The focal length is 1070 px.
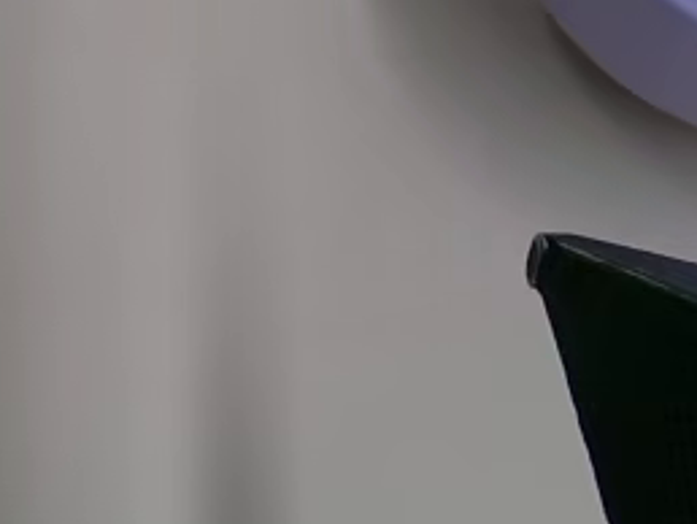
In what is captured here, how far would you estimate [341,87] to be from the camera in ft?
0.780

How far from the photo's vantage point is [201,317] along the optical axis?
0.698ft

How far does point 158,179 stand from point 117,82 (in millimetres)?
26

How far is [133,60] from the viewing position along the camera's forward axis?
0.762 ft

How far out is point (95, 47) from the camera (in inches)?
9.13

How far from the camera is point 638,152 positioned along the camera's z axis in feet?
0.795

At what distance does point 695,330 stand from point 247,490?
131 millimetres

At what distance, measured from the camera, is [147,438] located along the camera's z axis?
202 millimetres

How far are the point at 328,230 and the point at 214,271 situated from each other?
0.083ft

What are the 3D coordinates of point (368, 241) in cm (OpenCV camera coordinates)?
(0.4, -0.4, 22.5)

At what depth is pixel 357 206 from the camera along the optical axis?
228 mm

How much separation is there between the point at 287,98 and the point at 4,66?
6.4 centimetres

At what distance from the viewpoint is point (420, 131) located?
0.777 feet

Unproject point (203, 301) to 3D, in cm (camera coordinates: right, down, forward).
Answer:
(-2.9, 0.8, 21.4)

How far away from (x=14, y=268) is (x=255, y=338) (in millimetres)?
51

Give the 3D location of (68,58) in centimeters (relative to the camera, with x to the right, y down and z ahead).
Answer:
(-6.2, -4.6, 23.0)

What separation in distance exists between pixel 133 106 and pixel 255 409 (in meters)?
0.071

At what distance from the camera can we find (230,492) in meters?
0.201
